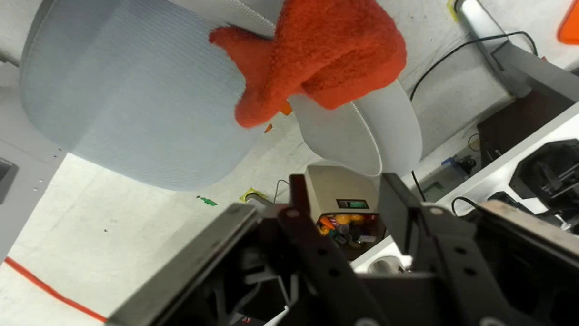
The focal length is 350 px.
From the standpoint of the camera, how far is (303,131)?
0.564m

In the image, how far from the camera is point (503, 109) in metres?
1.339

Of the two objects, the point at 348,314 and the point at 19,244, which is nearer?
the point at 348,314

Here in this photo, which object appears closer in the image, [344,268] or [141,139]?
[344,268]

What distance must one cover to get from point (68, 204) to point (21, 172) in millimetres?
664

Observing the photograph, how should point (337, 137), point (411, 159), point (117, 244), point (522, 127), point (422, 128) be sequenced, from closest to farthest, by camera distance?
point (411, 159), point (337, 137), point (522, 127), point (422, 128), point (117, 244)

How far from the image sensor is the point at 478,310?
0.072m

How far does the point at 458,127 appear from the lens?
1405 millimetres

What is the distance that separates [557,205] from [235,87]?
0.650 metres

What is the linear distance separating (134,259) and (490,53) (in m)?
1.687

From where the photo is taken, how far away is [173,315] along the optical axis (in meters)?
0.080

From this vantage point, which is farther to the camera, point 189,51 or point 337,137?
point 189,51

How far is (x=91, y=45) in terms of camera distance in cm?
62.8

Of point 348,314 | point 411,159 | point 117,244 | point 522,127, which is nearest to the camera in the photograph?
point 348,314

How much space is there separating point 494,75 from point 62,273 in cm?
202.0

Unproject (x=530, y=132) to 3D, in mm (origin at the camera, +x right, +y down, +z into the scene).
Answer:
(812, -104, 1186)

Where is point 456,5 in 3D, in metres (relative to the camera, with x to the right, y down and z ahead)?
(0.529, -0.497, 1.108)

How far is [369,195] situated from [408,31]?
0.596 meters

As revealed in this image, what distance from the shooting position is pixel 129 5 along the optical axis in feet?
1.974

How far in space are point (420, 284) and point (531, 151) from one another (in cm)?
75.1

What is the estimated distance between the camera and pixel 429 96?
1.299m

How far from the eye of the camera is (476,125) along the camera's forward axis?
140.4 cm

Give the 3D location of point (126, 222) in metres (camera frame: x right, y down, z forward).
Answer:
(-0.695, 0.255, 1.487)
